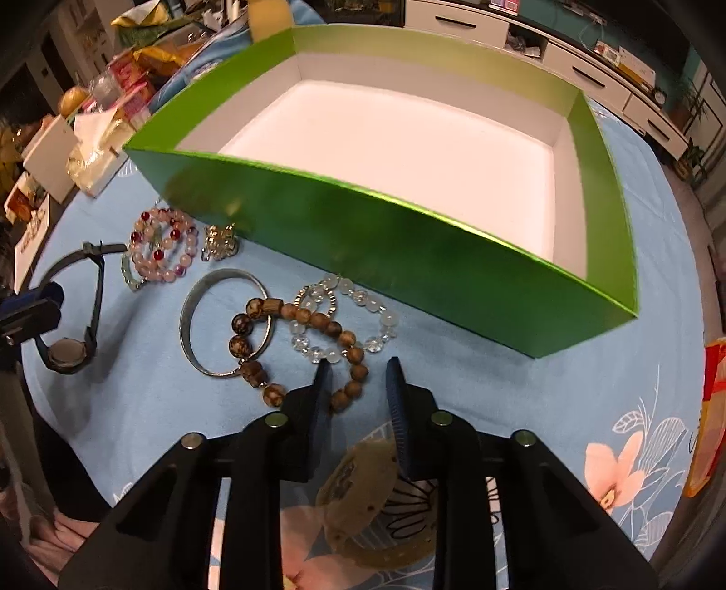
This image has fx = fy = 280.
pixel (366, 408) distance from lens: 124 millimetres
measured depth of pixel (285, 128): 203 millimetres
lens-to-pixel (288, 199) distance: 99 millimetres
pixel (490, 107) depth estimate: 187 millimetres
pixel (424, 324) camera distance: 138 millimetres
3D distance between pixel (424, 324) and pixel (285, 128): 195 millimetres
